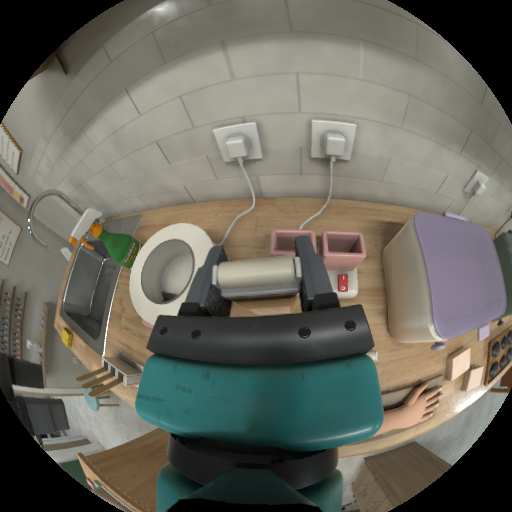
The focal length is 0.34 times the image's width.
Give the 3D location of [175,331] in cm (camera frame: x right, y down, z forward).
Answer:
(-3.5, 3.3, 6.6)

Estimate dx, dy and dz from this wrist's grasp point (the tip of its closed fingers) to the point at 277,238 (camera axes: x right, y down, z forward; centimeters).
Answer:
(3.1, -3.2, 15.1)

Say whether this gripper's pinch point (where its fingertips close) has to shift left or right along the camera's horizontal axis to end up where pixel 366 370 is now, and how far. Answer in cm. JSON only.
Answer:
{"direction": "right", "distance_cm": 3.1}

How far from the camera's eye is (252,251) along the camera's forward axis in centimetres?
37.5

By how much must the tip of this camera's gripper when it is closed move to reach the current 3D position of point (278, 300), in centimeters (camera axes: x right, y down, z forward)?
(1.0, 2.7, -1.8)

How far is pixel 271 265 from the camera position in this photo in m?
0.09

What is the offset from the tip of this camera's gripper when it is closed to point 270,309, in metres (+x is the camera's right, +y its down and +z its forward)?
(0.009, 0.046, 0.022)

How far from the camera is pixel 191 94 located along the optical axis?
0.627ft

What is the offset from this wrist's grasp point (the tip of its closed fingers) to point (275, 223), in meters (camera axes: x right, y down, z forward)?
(0.041, -0.079, 0.264)

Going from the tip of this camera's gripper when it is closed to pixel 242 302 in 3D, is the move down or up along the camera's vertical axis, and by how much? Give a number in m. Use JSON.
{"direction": "down", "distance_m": 0.029}

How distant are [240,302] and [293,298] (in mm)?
36

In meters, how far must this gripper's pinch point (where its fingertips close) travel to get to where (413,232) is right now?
0.26

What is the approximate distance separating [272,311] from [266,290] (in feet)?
0.25

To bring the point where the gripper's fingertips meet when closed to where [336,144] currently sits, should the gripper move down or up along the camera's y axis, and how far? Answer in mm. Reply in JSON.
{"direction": "up", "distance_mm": 195}

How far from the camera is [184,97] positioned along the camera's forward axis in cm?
19.5

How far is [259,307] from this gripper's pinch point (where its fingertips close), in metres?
0.04

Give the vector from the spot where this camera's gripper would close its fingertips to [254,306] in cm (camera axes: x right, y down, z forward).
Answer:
(-0.6, 3.7, 0.3)

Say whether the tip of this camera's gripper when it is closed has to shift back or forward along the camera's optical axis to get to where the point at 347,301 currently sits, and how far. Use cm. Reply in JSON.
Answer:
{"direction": "forward", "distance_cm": 16.3}

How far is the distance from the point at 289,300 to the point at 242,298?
33 mm

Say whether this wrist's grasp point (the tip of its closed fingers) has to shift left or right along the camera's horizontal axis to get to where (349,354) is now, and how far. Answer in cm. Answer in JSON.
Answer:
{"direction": "right", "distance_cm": 2.9}
